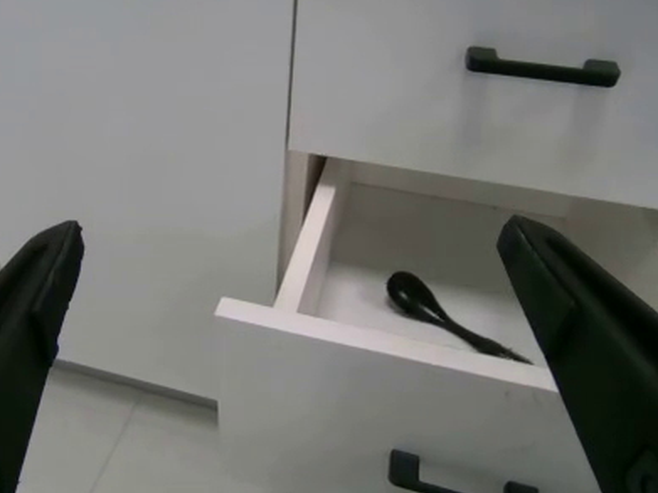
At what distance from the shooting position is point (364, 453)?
406 mm

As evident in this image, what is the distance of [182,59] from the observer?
46.2 centimetres

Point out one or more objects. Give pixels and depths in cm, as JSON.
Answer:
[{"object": "spoon", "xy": [416, 300], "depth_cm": 57.6}, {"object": "drawer", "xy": [392, 399], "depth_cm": 35.2}]

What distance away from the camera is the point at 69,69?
1.578 feet

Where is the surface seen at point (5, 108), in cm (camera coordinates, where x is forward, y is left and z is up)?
(51.2, 31.9, 13.7)

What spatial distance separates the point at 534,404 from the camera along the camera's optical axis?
0.34m

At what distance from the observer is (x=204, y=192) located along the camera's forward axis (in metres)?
0.54

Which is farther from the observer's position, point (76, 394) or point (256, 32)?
point (76, 394)

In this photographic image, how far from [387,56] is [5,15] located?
13.08 inches

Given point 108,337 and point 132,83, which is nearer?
point 132,83

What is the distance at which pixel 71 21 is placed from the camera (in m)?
0.46

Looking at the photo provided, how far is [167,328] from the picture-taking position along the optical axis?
66.2 cm

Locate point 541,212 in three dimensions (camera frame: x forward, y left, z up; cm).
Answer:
(71.8, -25.5, 3.9)

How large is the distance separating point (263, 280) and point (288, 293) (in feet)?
0.56

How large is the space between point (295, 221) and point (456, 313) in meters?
0.20

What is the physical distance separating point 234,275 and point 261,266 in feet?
0.11

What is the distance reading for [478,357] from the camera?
0.33m
